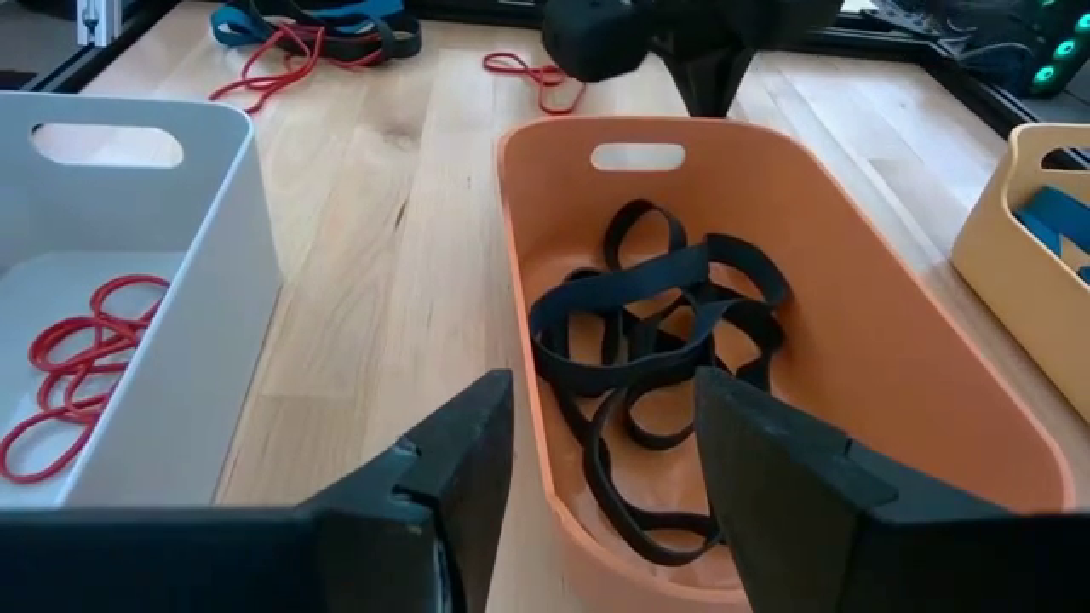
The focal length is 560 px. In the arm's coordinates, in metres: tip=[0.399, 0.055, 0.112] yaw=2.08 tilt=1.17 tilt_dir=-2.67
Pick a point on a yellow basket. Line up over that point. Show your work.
Yellow basket: pixel (1031, 288)
Spot straight below the gripper: (569, 502)
Error right in the image ≈ 0.242 m
Error up in the image ≈ 0.142 m
Image right, in the arm's axes = (cos(yaw), sin(yaw)) = (cos(2.08), sin(2.08)) = (-0.487, 0.873)
Image up, in the arm's axes = (-sin(yaw), cos(yaw)) = (-0.873, -0.487)
Move = error right × image right + error up × image up = 0.242 × (-0.487, 0.873) + 0.142 × (-0.873, -0.487) = (-0.242, 0.142) m
New position = tip + move = (0.399, 0.055) + (-0.242, 0.142) = (0.157, 0.197) m
Length of the move = √((-0.242)² + 0.142²) = 0.281 m
Lined up before moving (within 0.02 m)? 0.281 ≥ 0.02, so no
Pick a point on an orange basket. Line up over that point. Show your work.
Orange basket: pixel (879, 366)
Spot straight below the gripper: (569, 502)
Error right in the image ≈ 0.123 m
Error up in the image ≈ 0.071 m
Image right, in the arm's axes = (cos(yaw), sin(yaw)) = (cos(2.08), sin(2.08)) = (-0.487, 0.873)
Image up, in the arm's axes = (-sin(yaw), cos(yaw)) = (-0.873, -0.487)
Move = error right × image right + error up × image up = 0.123 × (-0.487, 0.873) + 0.071 × (-0.873, -0.487) = (-0.122, 0.073) m
New position = tip + move = (0.399, 0.055) + (-0.122, 0.073) = (0.277, 0.128) m
Length of the move = √((-0.122)² + 0.073²) = 0.142 m
Lined up before moving (within 0.02 m)? 0.142 ≥ 0.02, so no
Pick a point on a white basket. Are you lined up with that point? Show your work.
White basket: pixel (99, 222)
Spot straight below the gripper: (569, 502)
Error right in the image ≈ -0.214 m
Error up in the image ≈ 0.147 m
Image right, in the arm's axes = (cos(yaw), sin(yaw)) = (cos(2.08), sin(2.08)) = (-0.487, 0.873)
Image up, in the arm's axes = (-sin(yaw), cos(yaw)) = (-0.873, -0.487)
Move = error right × image right + error up × image up = -0.214 × (-0.487, 0.873) + 0.147 × (-0.873, -0.487) = (-0.024, -0.258) m
New position = tip + move = (0.399, 0.055) + (-0.024, -0.258) = (0.375, -0.203) m
Length of the move = √((-0.024)² + (-0.258)²) = 0.259 m
Lined up (within 0.02 m)? 0.259 ≥ 0.02, so no
